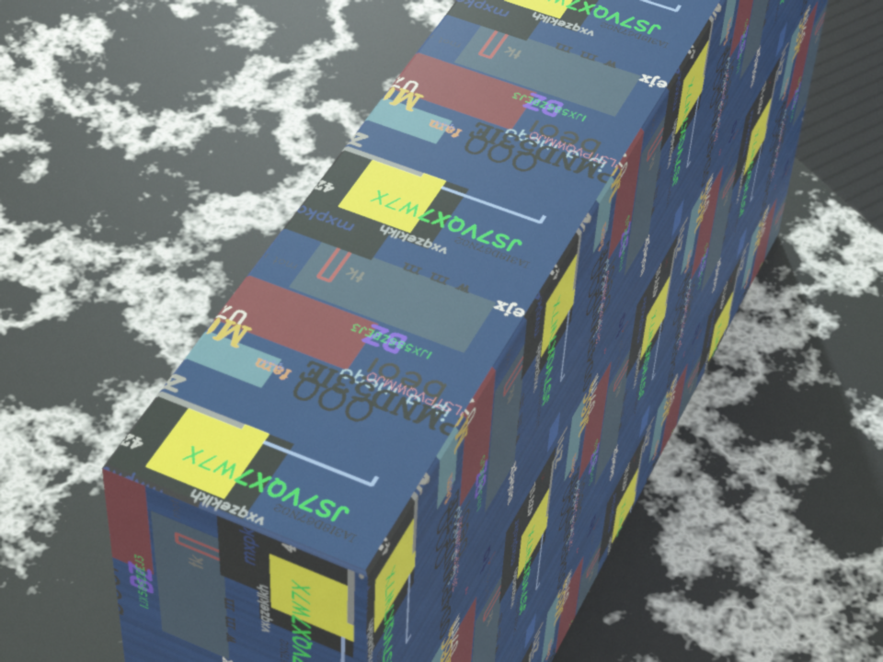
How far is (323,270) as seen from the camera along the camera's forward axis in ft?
1.459

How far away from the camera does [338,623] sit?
409mm

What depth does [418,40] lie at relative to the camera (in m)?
0.779

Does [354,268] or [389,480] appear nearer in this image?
[389,480]

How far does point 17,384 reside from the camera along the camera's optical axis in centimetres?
66.3

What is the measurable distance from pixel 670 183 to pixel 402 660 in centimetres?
14.6

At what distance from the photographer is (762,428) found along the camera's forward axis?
0.662 metres

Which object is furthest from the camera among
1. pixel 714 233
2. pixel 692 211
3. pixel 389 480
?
pixel 714 233

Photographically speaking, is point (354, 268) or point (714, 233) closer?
point (354, 268)

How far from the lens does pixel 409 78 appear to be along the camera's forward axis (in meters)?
0.486

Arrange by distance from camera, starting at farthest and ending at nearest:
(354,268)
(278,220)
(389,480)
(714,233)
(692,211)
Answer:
1. (278,220)
2. (714,233)
3. (692,211)
4. (354,268)
5. (389,480)

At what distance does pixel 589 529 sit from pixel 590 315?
0.351 ft

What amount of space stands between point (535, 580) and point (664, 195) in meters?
0.100

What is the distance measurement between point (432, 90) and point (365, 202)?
0.127ft

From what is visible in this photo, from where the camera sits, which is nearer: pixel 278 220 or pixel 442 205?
pixel 442 205

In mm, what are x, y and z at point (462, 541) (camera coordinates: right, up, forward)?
(4, -43, 453)

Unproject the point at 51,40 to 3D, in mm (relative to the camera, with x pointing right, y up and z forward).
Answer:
(-137, 102, 771)

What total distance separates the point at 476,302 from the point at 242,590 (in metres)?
0.075

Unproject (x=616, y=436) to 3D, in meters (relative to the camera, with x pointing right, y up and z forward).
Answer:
(0.046, -0.028, 0.575)

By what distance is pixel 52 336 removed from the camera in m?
0.677

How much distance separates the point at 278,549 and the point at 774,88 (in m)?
0.268

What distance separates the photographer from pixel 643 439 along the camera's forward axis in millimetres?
614

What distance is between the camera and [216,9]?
2.580 ft
